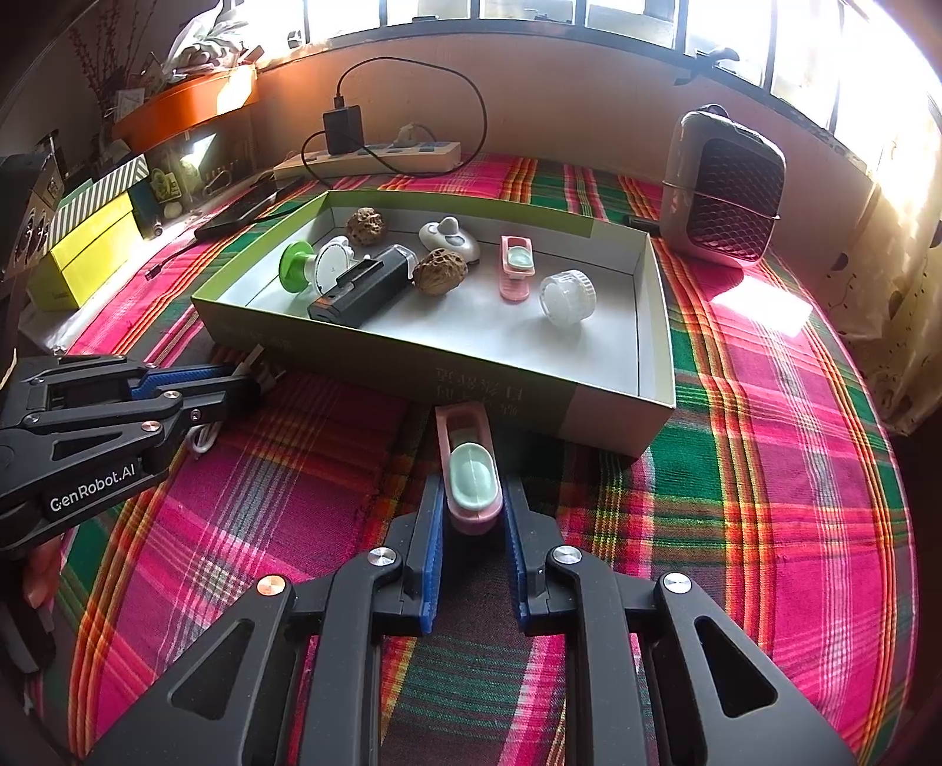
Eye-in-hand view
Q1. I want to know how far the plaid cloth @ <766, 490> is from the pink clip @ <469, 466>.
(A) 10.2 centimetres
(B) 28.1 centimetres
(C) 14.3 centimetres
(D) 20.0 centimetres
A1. (C) 14.3 centimetres

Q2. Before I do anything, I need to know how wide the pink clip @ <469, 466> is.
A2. 1.7 centimetres.

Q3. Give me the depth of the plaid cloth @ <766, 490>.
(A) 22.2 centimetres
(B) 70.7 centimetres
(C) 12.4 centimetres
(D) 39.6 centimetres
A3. (C) 12.4 centimetres

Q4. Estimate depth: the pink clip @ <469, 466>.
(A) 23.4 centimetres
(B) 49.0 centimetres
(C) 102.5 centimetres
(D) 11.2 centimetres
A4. (D) 11.2 centimetres

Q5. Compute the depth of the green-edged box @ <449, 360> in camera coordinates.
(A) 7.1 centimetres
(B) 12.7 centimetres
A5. (B) 12.7 centimetres

